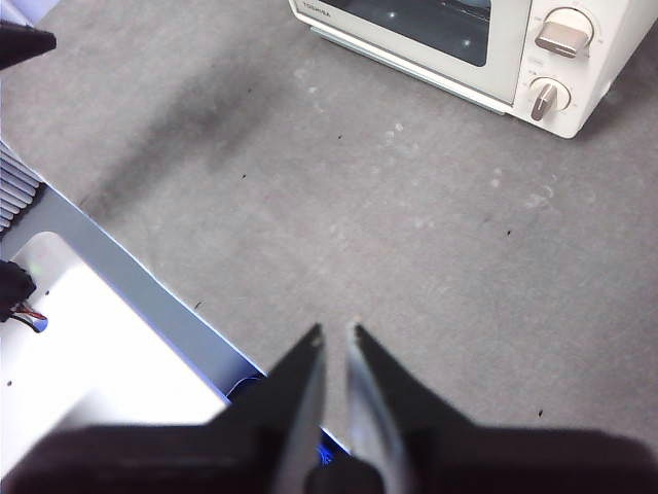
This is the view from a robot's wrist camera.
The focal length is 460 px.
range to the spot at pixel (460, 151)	49.9 cm
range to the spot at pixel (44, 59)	69.8 cm
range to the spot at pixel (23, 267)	55.6 cm
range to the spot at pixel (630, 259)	42.3 cm
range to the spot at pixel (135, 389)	47.3 cm
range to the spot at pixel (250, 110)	58.0 cm
